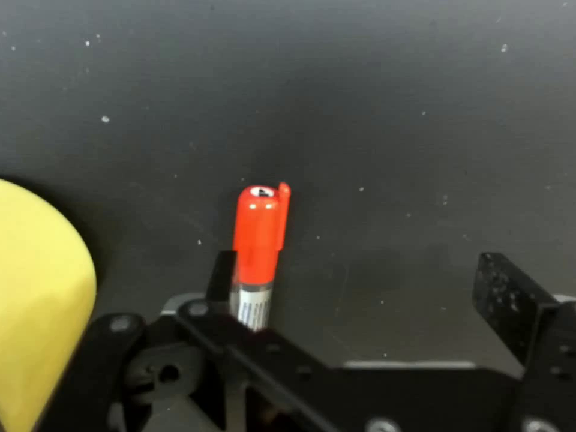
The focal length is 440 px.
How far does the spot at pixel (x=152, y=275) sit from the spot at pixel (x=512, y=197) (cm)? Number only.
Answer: 15.8
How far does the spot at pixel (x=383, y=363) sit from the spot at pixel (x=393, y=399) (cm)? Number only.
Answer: 14.7
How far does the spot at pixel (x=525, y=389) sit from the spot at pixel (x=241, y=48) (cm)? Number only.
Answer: 13.1
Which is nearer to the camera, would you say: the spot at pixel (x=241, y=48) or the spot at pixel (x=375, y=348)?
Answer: spot at pixel (x=241, y=48)
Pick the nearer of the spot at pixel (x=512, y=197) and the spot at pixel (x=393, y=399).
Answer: spot at pixel (x=393, y=399)
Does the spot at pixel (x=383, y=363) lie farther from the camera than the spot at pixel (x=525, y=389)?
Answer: Yes.
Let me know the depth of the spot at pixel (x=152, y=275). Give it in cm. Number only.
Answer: 19.2
